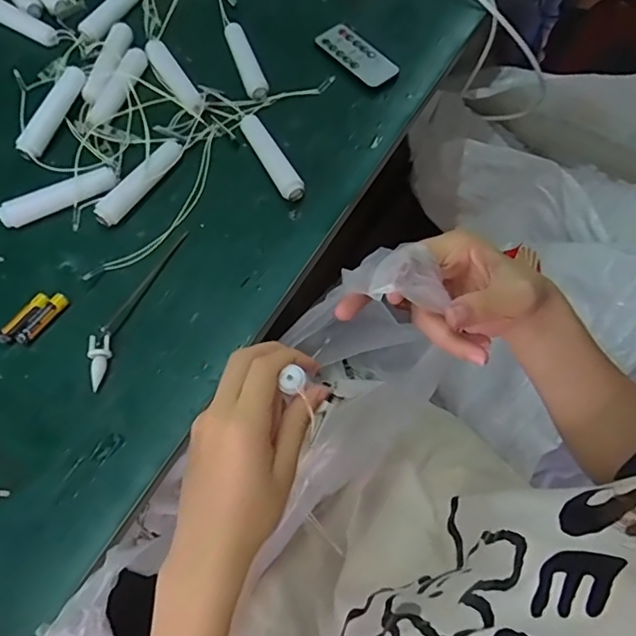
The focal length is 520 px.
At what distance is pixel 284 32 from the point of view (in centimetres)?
51.2

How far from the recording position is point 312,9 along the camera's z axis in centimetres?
54.2

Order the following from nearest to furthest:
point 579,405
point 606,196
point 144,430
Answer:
point 144,430
point 579,405
point 606,196

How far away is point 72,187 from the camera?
1.329 feet

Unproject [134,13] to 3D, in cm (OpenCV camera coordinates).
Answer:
(-18.3, -30.4, 51.5)

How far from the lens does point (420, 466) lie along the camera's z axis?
514mm

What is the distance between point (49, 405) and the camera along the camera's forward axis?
34.7 centimetres

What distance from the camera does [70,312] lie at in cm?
37.4

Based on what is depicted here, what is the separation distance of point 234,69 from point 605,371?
0.406 meters

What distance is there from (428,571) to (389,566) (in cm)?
3.3

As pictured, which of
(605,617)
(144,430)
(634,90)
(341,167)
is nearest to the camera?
(605,617)

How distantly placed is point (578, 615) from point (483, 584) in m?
0.089

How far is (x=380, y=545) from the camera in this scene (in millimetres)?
473

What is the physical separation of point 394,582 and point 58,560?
0.277 meters

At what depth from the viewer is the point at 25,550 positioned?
12.35 inches

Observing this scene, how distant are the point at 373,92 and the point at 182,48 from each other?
7.48 inches

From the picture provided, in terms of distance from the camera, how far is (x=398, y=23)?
52.8cm

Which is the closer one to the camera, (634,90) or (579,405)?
(579,405)

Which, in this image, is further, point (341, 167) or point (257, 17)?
point (257, 17)

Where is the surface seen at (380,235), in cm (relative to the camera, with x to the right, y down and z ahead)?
(10.8, -14.4, 90.0)

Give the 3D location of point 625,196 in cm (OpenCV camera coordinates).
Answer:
(47.9, -19.0, 80.8)

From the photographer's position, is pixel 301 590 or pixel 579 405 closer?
pixel 579 405

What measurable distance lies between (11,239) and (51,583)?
0.250m
